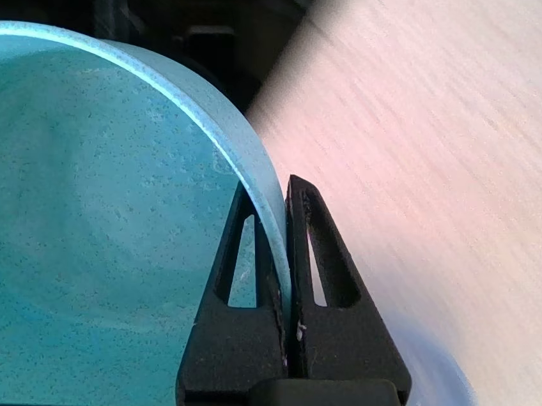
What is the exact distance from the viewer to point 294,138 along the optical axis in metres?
0.192

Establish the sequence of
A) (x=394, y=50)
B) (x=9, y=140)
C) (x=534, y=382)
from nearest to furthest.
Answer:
(x=9, y=140) → (x=394, y=50) → (x=534, y=382)

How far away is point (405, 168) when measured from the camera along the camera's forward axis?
8.27 inches

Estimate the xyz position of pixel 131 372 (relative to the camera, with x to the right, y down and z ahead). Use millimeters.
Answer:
(-52, 63, 149)

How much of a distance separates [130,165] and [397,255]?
14.6 cm

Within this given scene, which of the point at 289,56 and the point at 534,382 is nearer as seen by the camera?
the point at 289,56

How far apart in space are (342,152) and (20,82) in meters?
0.137

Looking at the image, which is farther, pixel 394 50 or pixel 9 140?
pixel 394 50

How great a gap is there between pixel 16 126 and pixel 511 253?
9.91 inches

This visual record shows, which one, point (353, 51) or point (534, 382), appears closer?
point (353, 51)

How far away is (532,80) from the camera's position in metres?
0.211

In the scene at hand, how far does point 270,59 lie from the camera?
0.591 feet

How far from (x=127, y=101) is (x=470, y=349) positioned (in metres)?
0.241

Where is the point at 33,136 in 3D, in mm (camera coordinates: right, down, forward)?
(-86, -24, 141)

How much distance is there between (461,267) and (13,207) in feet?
0.731

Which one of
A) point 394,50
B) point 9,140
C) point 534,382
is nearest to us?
point 9,140

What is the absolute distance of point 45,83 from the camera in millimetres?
132

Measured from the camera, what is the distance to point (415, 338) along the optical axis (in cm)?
24.3

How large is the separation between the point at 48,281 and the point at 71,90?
0.239 ft

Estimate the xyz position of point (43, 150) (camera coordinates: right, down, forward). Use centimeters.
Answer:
(-8.4, -1.9, 14.5)

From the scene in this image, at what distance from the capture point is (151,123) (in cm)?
14.2

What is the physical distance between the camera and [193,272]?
160 millimetres

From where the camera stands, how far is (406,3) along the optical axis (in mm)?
184
